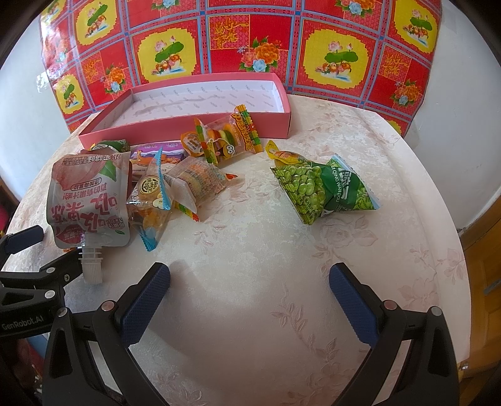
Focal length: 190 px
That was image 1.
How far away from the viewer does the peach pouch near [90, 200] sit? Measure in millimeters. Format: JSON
{"answer_mm": 96}
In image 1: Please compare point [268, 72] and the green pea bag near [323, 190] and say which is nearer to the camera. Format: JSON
{"answer": "green pea bag near [323, 190]"}
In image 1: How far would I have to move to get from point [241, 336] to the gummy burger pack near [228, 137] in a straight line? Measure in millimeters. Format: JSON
{"answer_mm": 152}
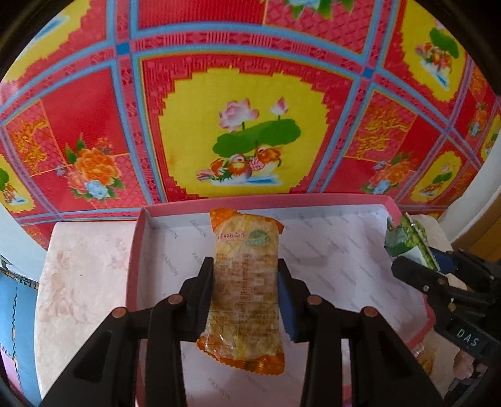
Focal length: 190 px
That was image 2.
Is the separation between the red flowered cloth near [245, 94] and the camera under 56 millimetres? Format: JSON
{"answer": false}
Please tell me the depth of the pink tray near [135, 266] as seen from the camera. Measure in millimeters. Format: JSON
{"answer_mm": 122}
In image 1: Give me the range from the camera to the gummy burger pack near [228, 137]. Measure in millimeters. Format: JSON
{"answer_mm": 160}
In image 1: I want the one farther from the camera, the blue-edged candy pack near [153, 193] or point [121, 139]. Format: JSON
{"answer": "point [121, 139]"}
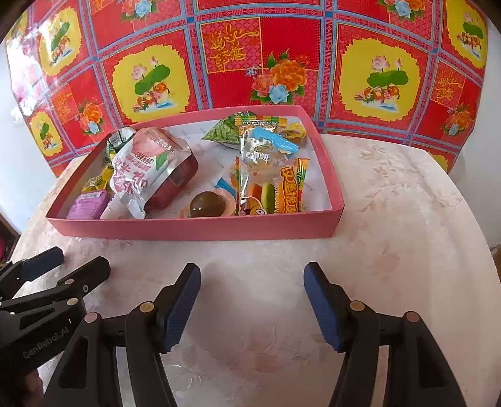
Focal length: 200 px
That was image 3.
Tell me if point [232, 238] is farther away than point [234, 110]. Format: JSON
{"answer": false}
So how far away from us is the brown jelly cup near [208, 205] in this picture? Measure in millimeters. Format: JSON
{"answer_mm": 148}
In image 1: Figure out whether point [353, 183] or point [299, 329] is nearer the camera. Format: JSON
{"answer": "point [299, 329]"}
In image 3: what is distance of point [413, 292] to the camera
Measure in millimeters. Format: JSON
{"answer_mm": 98}
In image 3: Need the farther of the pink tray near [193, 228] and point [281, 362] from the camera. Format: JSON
{"answer": "pink tray near [193, 228]"}
